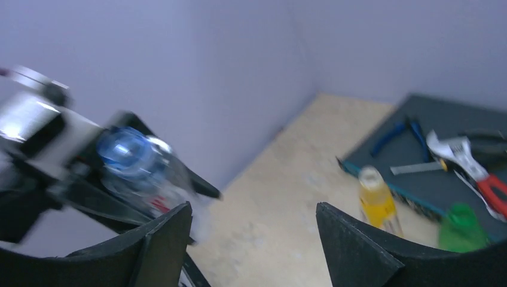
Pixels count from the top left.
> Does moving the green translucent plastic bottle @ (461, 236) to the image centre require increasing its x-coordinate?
No
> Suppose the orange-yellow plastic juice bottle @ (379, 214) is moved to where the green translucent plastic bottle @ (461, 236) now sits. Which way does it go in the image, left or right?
Right
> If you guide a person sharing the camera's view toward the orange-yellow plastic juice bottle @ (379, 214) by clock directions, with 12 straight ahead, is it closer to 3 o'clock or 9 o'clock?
3 o'clock
